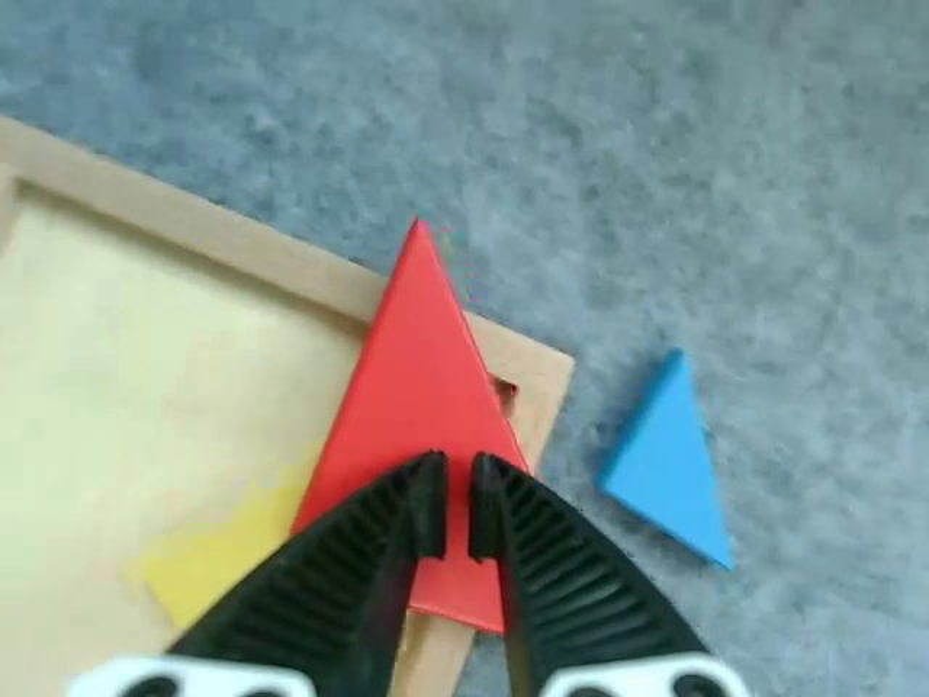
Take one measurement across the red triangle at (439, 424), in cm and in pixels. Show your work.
Physical span: about 4.0 cm
Edge pixels: (348, 388), (525, 458)
Span in pixels = sqrt((525 - 348)^2 + (458 - 388)^2) = 190 px
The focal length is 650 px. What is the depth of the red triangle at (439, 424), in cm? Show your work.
Distance = focal length * physical span / span in pixels = 650 * 4.0 / 190 = 13.7 cm
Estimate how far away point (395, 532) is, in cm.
10.1
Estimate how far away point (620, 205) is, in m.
0.150
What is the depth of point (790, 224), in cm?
15.4
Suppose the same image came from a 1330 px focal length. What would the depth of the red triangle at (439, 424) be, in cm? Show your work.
Distance = focal length * physical span / span in pixels = 1330 * 4.0 / 190 = 28.0 cm
